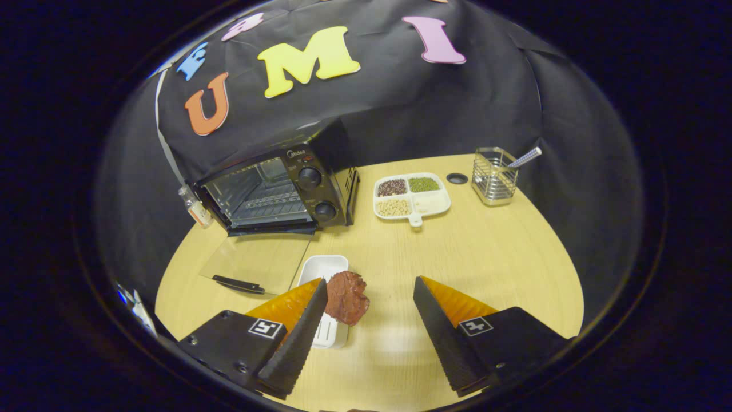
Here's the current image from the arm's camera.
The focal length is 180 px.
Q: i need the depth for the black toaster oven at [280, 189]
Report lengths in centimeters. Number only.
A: 44.4
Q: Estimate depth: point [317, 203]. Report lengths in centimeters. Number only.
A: 29.4
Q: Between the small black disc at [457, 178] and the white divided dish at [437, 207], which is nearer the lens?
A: white divided dish
